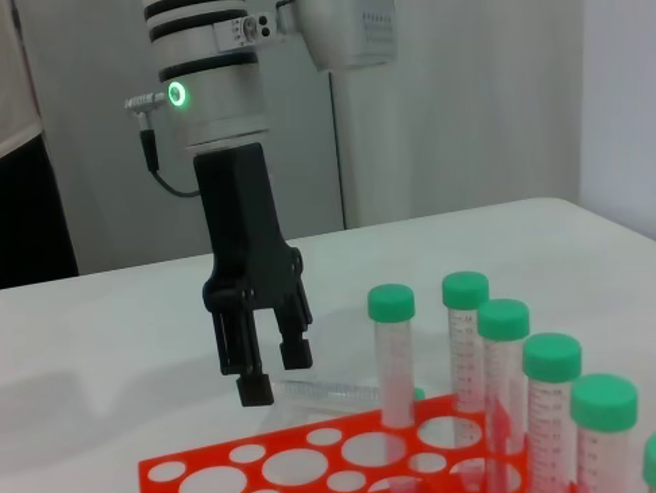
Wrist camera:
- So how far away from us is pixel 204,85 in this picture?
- 421 mm.
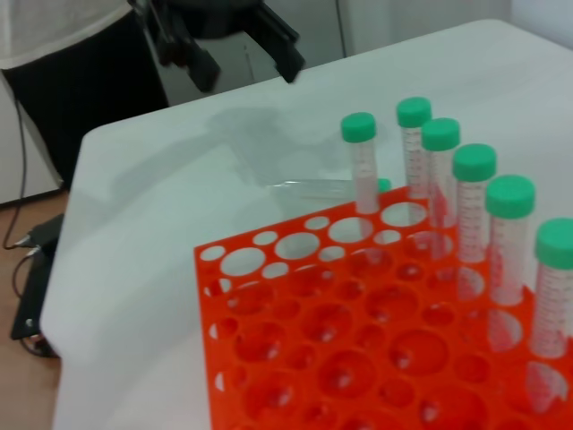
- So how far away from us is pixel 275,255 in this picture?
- 357 mm.
